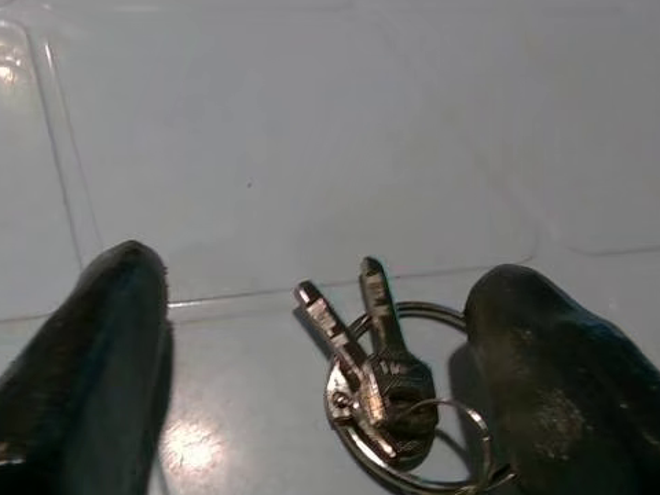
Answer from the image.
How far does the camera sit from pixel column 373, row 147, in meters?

Around 0.156 m.

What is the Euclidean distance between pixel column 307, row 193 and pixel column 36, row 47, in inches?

It comes to 3.7 in.

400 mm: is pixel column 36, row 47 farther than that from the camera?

no

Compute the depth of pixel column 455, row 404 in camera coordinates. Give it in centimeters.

10.6 cm from the camera.

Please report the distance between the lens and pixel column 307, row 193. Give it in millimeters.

Approximately 140 mm.

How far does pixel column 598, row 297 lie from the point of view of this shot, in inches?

Maybe 5.3 in.

